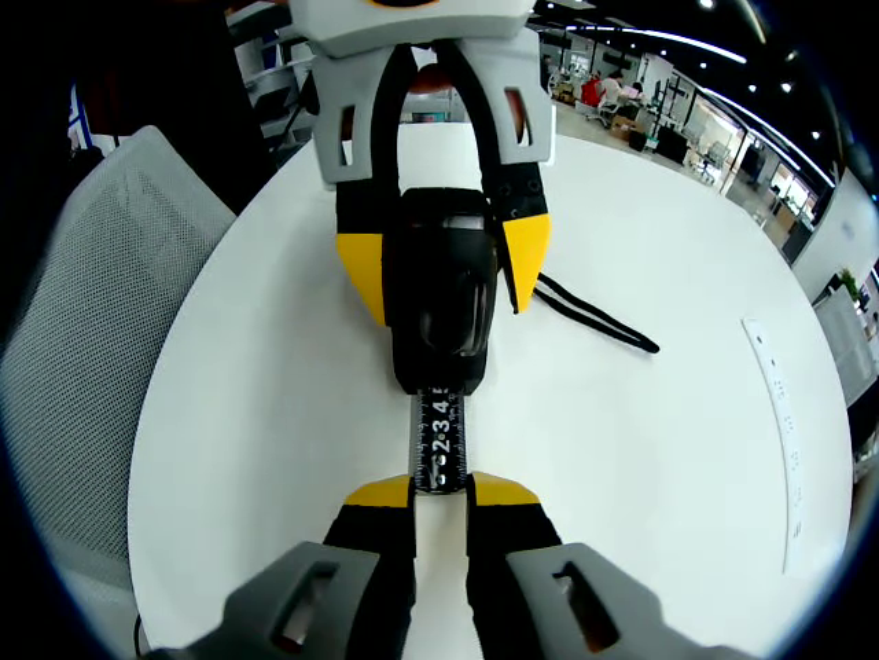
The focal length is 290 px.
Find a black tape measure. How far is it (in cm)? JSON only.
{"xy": [437, 453], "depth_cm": 11.9}
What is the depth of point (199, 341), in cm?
16.8
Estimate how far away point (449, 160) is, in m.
0.318
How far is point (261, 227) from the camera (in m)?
0.244
